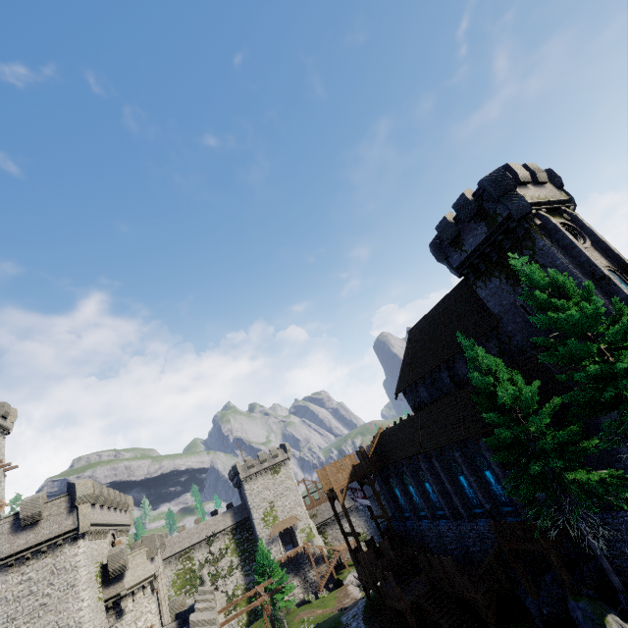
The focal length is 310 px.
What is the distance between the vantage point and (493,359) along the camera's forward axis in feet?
59.2

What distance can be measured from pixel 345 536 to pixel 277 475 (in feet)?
107

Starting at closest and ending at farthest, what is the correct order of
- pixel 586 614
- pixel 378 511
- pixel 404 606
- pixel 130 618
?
pixel 586 614
pixel 404 606
pixel 130 618
pixel 378 511

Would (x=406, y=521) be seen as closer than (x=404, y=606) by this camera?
No

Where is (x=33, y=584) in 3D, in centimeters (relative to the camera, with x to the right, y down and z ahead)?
(-2122, 2047, 2378)

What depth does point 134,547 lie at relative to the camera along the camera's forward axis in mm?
37906

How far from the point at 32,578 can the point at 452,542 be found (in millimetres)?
33709

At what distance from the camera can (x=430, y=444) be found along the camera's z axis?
2792 centimetres

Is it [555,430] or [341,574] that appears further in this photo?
[341,574]

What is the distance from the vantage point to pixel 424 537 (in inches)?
1218

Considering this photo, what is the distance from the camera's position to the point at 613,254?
20438 millimetres

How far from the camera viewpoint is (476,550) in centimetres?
2503

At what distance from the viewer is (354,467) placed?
3319cm

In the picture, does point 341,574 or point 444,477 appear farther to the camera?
point 341,574

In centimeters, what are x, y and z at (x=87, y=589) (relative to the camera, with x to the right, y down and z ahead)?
(-1779, 2165, 2470)

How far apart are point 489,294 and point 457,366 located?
7.10m

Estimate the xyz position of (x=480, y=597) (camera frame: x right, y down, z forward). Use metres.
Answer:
(11.23, 19.12, 21.20)

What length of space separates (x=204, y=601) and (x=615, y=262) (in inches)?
1482

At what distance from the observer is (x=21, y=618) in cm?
2273

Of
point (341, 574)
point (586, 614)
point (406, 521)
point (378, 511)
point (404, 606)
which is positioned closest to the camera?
point (586, 614)

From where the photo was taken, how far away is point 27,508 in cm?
2525

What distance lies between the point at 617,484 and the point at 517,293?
11.9 meters

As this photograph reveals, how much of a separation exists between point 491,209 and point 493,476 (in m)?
19.3
